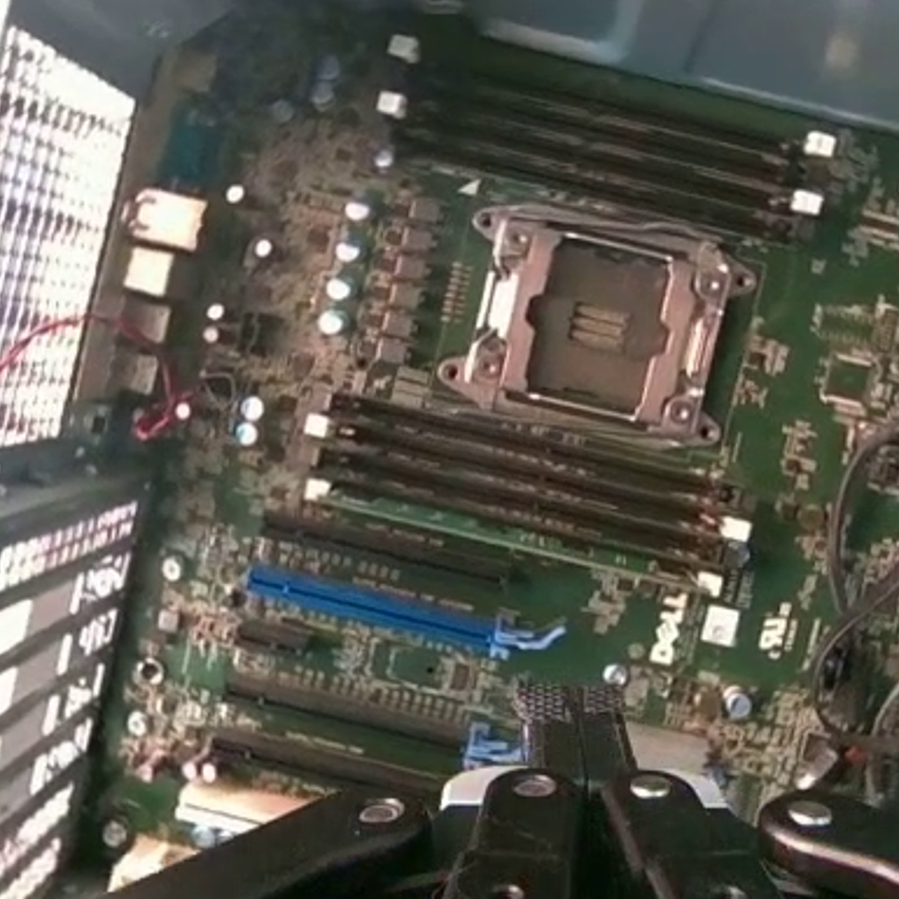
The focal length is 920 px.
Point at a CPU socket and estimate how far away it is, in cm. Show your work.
Location: (603, 314)
Opposite edges: (481, 300), (712, 346)
Apparent size = √((712 − 481)² + (346 − 300)²) = 236 px
Real size ≈ 8.4 cm
Distance = focal length × real size ÷ apparent size = 920 × 8.4 ÷ 236 = 32.7 cm
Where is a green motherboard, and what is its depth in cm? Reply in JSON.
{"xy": [633, 549], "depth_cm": 32.8}
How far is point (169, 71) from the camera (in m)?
0.310
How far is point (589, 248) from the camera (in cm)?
32.9
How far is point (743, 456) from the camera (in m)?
0.331
